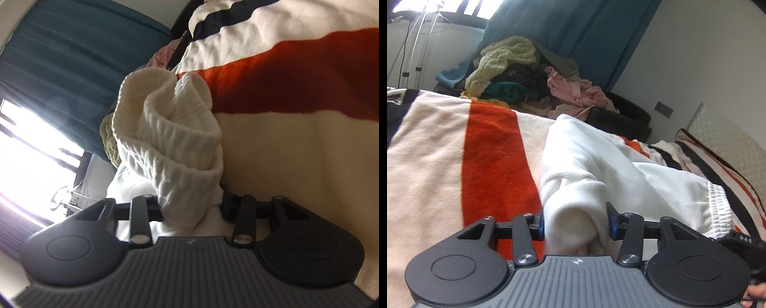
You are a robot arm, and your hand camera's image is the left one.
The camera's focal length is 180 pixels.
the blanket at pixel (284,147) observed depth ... 12cm
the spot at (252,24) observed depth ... 23cm
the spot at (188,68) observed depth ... 39cm
